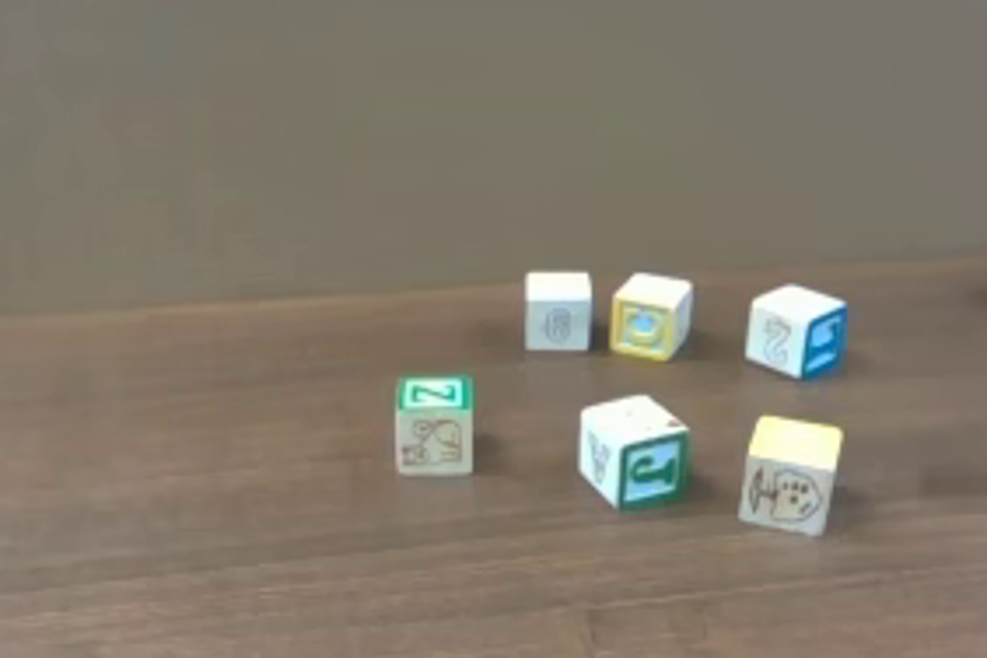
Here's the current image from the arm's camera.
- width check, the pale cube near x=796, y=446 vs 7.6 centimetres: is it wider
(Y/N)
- N
